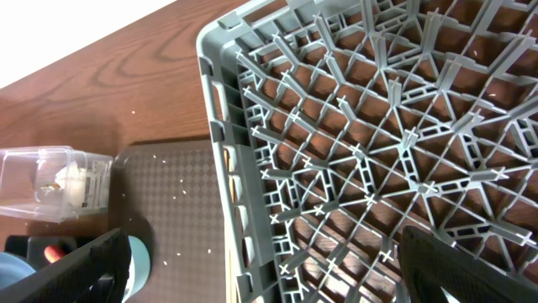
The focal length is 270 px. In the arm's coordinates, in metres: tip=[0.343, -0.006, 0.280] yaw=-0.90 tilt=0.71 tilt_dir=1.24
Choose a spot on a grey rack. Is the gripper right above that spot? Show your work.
Grey rack: at (292, 188)
Spot straight below the gripper: (359, 208)
Offset right in the picture ≈ -0.088 m
Offset up in the picture ≈ 0.025 m
Picture right, in the arm's axes = (cos(yaw), sin(yaw)) = (cos(-0.90), sin(-0.90)) = (0.622, -0.783)
Picture up, in the arm's axes = (-sin(yaw), cos(yaw)) = (0.783, 0.622)
Move = offset right × picture right + offset up × picture up = -0.088 × (0.622, -0.783) + 0.025 × (0.783, 0.622) = (-0.035, 0.084) m
Target = tip + move = (0.343, -0.006) + (-0.035, 0.084) = (0.308, 0.078) m
Length of the move = √((-0.035)² + 0.084²) = 0.091 m
Lined up (within 0.02 m)? 0.091 ≥ 0.02, so no
